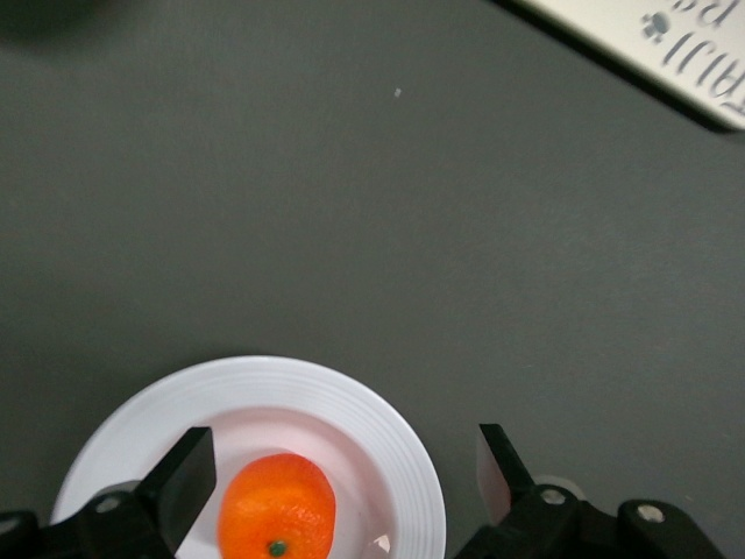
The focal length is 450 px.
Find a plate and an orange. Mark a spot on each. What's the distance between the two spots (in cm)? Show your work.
Plate: pixel (264, 407), depth ~ 26.1 cm
Orange: pixel (277, 509), depth ~ 22.5 cm
Offset in the image plane ~ 4.5 cm
Depth offset = 26.1 - 22.5 = 3.6 cm
Total distance = sqrt(offset in the image plane**2 + depth offset**2) = sqrt(4.5**2 + 3.6**2) = 5.8 cm
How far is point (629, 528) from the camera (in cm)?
9.4
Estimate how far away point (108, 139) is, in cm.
26.7
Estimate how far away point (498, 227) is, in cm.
29.7
